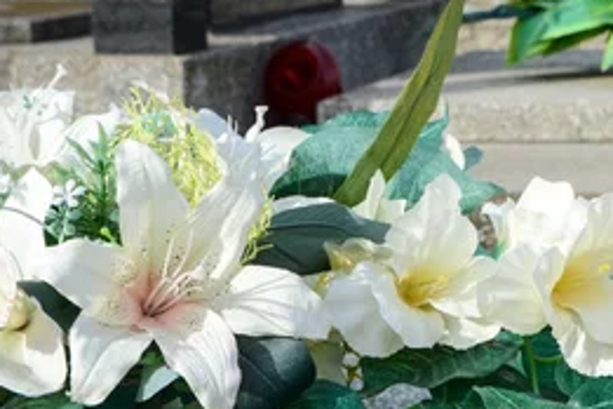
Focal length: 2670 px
<question>Please report the distance between the lens and the green leaf at (x=412, y=102). Answer in a sentence.</question>
<answer>It's about 1.47 meters away.</answer>
<question>Please report the distance between the lens and the white artificial lily at (x=174, y=285). Answer in a sentence.</question>
<answer>It's about 1.41 meters away.</answer>
<question>Please report the distance between the lens and point (x=355, y=344). Answer in a sentence.</question>
<answer>It's about 1.43 meters away.</answer>
